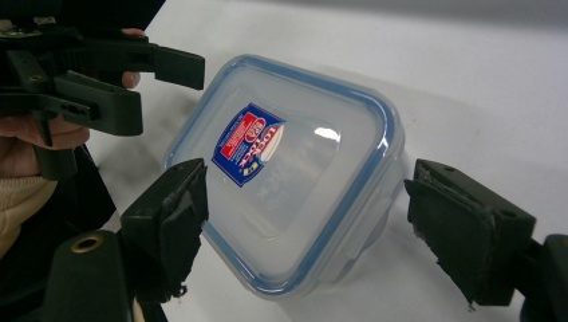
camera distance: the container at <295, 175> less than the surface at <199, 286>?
Yes.
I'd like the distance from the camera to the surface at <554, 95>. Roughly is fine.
0.12 m.
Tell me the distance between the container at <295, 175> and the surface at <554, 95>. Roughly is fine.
0.12 m.
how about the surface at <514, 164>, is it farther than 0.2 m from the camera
No.
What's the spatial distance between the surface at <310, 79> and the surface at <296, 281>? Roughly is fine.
0.09 m.
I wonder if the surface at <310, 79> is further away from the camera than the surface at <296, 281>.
Yes.
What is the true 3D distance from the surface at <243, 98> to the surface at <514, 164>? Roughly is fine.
0.13 m.
